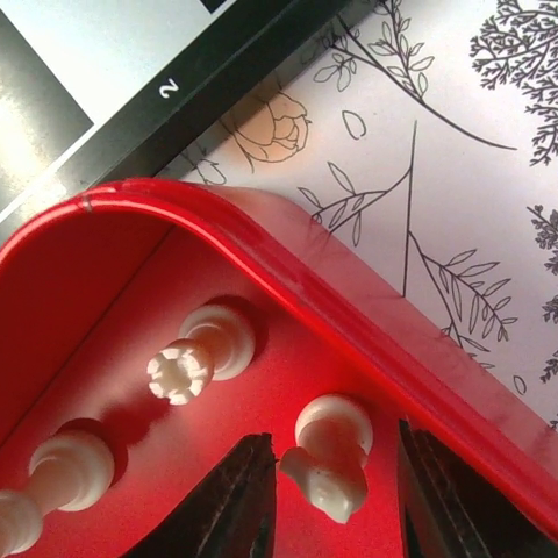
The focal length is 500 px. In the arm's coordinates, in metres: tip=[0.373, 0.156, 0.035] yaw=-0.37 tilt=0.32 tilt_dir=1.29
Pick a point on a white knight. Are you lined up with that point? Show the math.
White knight: pixel (329, 459)
Going straight down, the gripper lands at: (345, 460)
Error right in the image ≈ -0.004 m
Error up in the image ≈ -0.001 m
Image right, in the arm's axes = (cos(yaw), sin(yaw)) = (cos(-0.37), sin(-0.37)) = (0.932, -0.362)
Image up, in the arm's axes = (-sin(yaw), cos(yaw)) = (0.362, 0.932)
Move = error right × image right + error up × image up = -0.004 × (0.932, -0.362) + (-0.001) × (0.362, 0.932) = (-0.004, 0.001) m
New position = tip + move = (0.373, 0.156) + (-0.004, 0.001) = (0.369, 0.157) m
Distance to move = √((-0.004)² + 0.001²) = 0.004 m
Lined up (within 0.02 m)? 0.004 < 0.02, so yes
